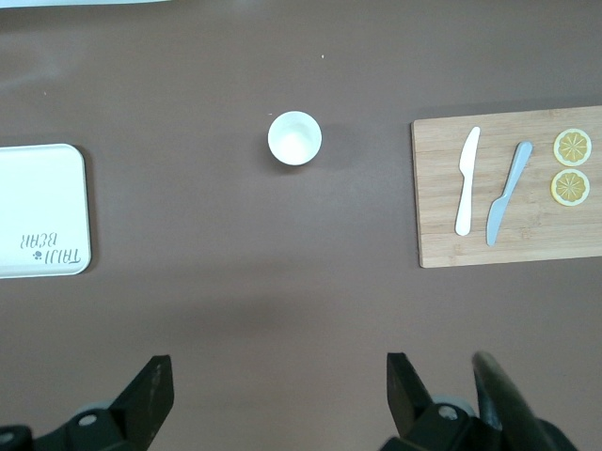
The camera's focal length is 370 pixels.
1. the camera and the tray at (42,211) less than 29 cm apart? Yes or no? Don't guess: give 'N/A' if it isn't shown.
No
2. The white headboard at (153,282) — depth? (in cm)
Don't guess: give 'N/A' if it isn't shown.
N/A
